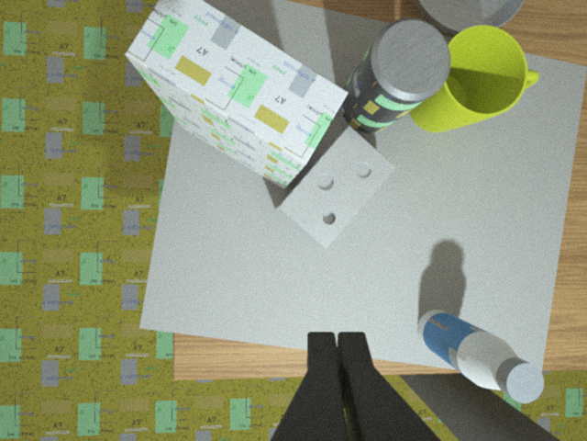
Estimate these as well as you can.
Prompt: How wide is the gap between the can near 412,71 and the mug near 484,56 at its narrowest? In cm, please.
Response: Approx. 0.4 centimetres.

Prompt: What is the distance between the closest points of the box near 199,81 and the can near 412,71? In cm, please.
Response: Approx. 5.0 centimetres.

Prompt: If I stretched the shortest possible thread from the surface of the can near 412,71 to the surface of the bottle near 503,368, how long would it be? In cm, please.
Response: Approx. 20.7 centimetres.

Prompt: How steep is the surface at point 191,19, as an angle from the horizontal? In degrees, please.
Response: Approx. 0°.

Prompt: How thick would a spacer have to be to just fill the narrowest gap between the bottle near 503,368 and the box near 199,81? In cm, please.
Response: Approx. 21.0 centimetres.

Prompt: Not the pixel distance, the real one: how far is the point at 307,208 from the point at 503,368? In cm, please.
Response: Approx. 20.6 centimetres.

